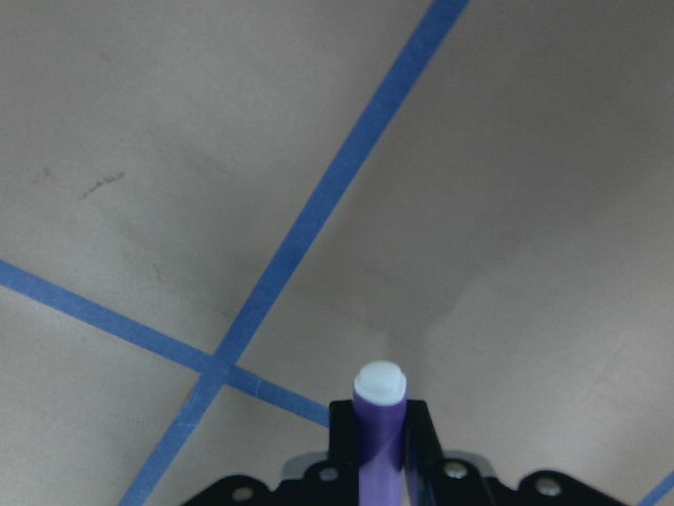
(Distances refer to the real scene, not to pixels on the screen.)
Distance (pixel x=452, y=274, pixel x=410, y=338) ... 3.4 centimetres.
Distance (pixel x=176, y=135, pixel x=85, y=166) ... 3.4 centimetres.
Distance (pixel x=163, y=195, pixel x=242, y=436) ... 11.6 centimetres.
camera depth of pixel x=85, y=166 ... 17.1 centimetres.
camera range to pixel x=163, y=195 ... 17.8 centimetres.
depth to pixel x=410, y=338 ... 21.0 centimetres.
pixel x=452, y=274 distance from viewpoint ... 20.0 centimetres.
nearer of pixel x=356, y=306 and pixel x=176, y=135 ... Pixel x=176, y=135.
